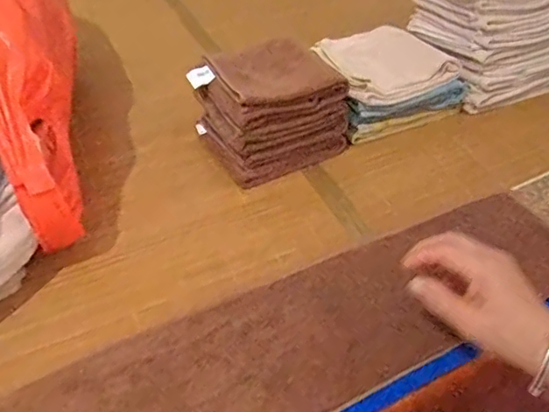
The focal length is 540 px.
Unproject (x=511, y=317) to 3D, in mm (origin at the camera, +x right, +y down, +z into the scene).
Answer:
(178, 85, 390)

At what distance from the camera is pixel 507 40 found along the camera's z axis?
2.196 ft

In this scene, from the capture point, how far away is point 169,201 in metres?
0.630

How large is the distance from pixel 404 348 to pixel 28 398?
30.5cm

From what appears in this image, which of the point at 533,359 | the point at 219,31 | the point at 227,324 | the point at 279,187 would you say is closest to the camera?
the point at 533,359

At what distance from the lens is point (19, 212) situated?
50.7 centimetres

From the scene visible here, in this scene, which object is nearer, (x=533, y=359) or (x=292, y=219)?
(x=533, y=359)

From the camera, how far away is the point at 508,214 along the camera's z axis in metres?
0.572

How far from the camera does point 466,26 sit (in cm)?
68.0

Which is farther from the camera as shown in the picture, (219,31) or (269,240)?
(219,31)

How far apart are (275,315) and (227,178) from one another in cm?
20.2

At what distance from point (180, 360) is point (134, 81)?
49.4 cm

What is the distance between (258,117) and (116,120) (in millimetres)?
266

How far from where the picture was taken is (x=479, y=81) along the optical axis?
69.4 cm

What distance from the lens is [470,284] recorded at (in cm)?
40.8

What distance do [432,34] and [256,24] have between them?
1019 millimetres

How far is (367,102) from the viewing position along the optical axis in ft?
2.129

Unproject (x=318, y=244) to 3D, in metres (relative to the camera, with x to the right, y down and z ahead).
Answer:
(0.047, 0.040, 0.562)

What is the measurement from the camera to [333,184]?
628 millimetres

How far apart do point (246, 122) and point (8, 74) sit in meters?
0.223

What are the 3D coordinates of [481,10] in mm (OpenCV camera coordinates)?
(265, -252, 645)

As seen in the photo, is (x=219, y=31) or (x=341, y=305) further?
(x=219, y=31)

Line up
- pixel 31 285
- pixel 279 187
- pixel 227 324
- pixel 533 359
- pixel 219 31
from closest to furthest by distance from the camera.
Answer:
1. pixel 533 359
2. pixel 227 324
3. pixel 31 285
4. pixel 279 187
5. pixel 219 31
